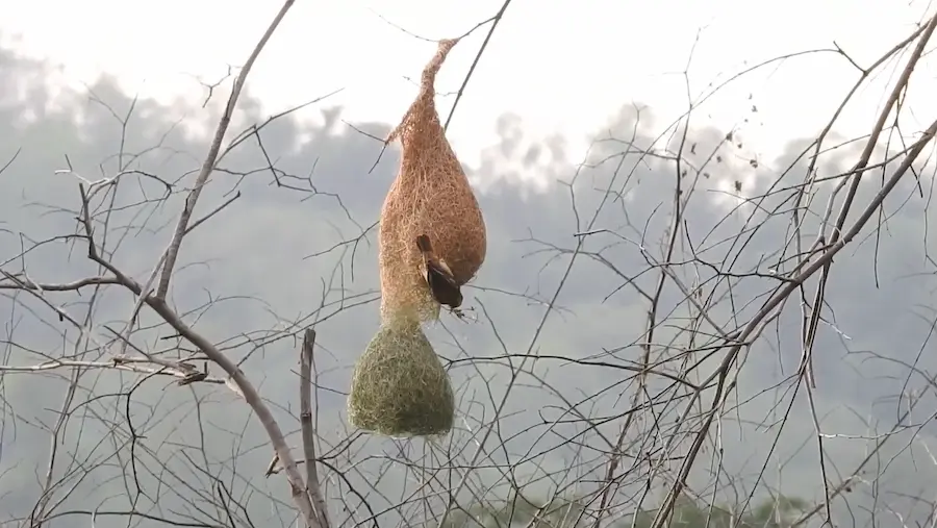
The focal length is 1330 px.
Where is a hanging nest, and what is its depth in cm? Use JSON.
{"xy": [427, 208], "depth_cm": 219.4}
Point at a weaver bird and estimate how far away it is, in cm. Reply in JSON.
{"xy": [438, 275], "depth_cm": 215.8}
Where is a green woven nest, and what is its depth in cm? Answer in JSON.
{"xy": [401, 385], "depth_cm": 221.8}
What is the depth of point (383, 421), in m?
2.232
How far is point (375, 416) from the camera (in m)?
2.236
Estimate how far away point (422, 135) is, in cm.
223.8
